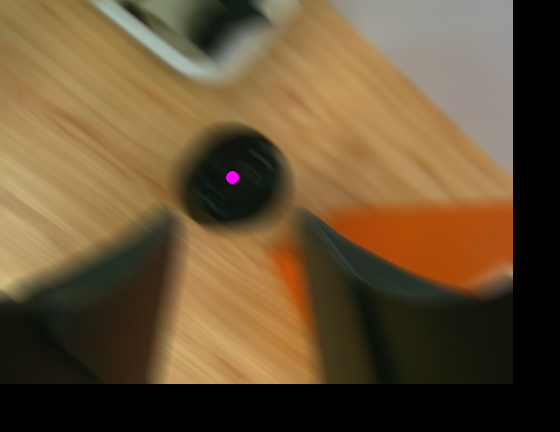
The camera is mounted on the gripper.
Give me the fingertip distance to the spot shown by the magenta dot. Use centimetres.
Approximately 20.0 cm.
